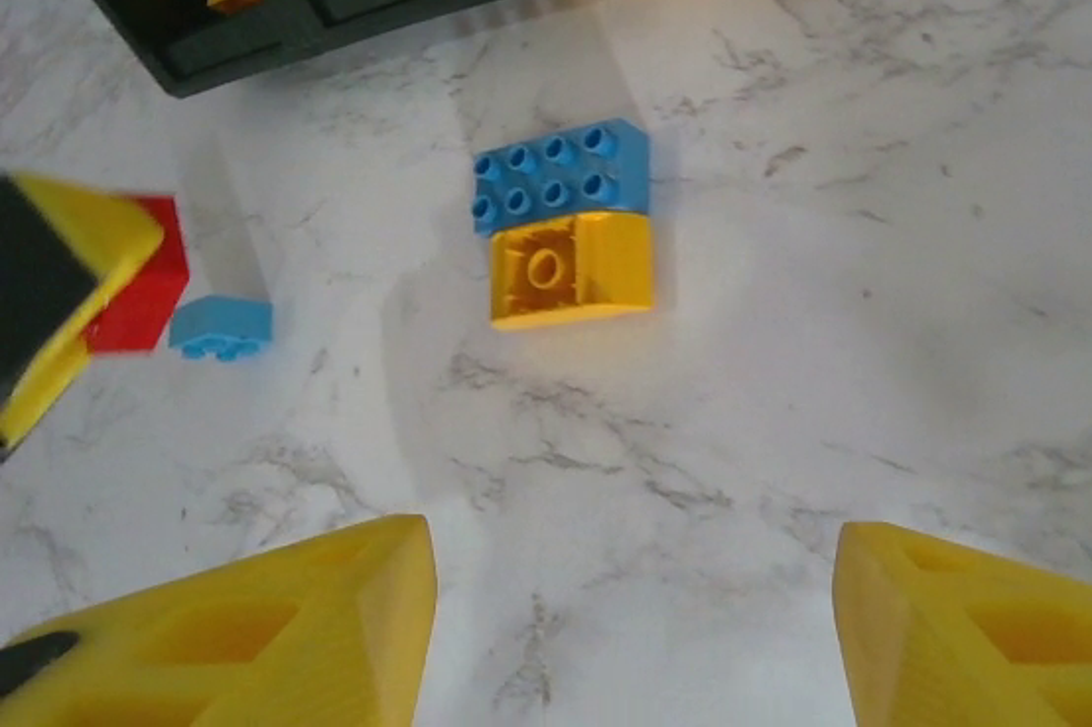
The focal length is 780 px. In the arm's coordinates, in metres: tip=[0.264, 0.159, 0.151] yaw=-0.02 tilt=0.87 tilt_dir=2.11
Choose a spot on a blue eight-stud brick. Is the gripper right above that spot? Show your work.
Blue eight-stud brick: pixel (562, 174)
Going straight down, the gripper lands at: (912, 516)
Offset right in the image ~ -0.099 m
Offset up in the image ~ 0.110 m
Image right, in the arm's axes = (cos(yaw), sin(yaw)) = (cos(-0.02), sin(-0.02)) = (1.000, -0.020)
Image up, in the arm's axes = (-sin(yaw), cos(yaw)) = (0.020, 1.000)
Move = offset right * image right + offset up * image up = -0.099 * (1.000, -0.020) + 0.110 * (0.020, 1.000) = (-0.097, 0.112) m
New position = tip + move = (0.264, 0.159) + (-0.097, 0.112) = (0.167, 0.271) m
Length of the move = sqrt((-0.097)**2 + 0.112**2) = 0.148 m
Lined up (within 0.02 m)? 0.148 >= 0.02, so no
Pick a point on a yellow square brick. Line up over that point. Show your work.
Yellow square brick: pixel (570, 266)
Going straight down, the gripper lands at: (912, 516)
Offset right in the image ~ -0.098 m
Offset up in the image ~ 0.077 m
Image right, in the arm's axes = (cos(yaw), sin(yaw)) = (cos(-0.02), sin(-0.02)) = (1.000, -0.020)
Image up, in the arm's axes = (-sin(yaw), cos(yaw)) = (0.020, 1.000)
Move = offset right * image right + offset up * image up = -0.098 * (1.000, -0.020) + 0.077 * (0.020, 1.000) = (-0.096, 0.079) m
New position = tip + move = (0.264, 0.159) + (-0.096, 0.079) = (0.168, 0.238) m
Length of the move = sqrt((-0.096)**2 + 0.079**2) = 0.124 m
Lined up before the move (within 0.02 m)? 0.124 >= 0.02, so no
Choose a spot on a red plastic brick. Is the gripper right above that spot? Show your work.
Red plastic brick: pixel (148, 290)
Going straight down, the gripper lands at: (912, 516)
Offset right in the image ~ -0.188 m
Offset up in the image ~ 0.063 m
Image right, in the arm's axes = (cos(yaw), sin(yaw)) = (cos(-0.02), sin(-0.02)) = (1.000, -0.020)
Image up, in the arm's axes = (-sin(yaw), cos(yaw)) = (0.020, 1.000)
Move = offset right * image right + offset up * image up = -0.188 * (1.000, -0.020) + 0.063 * (0.020, 1.000) = (-0.187, 0.067) m
New position = tip + move = (0.264, 0.159) + (-0.187, 0.067) = (0.077, 0.226) m
Length of the move = sqrt((-0.187)**2 + 0.067**2) = 0.199 m
Lined up (within 0.02 m)? 0.199 >= 0.02, so no
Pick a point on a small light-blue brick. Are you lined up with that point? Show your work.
Small light-blue brick: pixel (221, 330)
Going straight down, the gripper lands at: (912, 516)
Offset right in the image ~ -0.285 m
Offset up in the image ~ 0.073 m
Image right, in the arm's axes = (cos(yaw), sin(yaw)) = (cos(-0.02), sin(-0.02)) = (1.000, -0.020)
Image up, in the arm's axes = (-sin(yaw), cos(yaw)) = (0.020, 1.000)
Move = offset right * image right + offset up * image up = -0.285 * (1.000, -0.020) + 0.073 * (0.020, 1.000) = (-0.284, 0.079) m
New position = tip + move = (0.264, 0.159) + (-0.284, 0.079) = (-0.020, 0.238) m
Length of the move = sqrt((-0.284)**2 + 0.079**2) = 0.295 m
Lined up (within 0.02 m)? 0.295 >= 0.02, so no
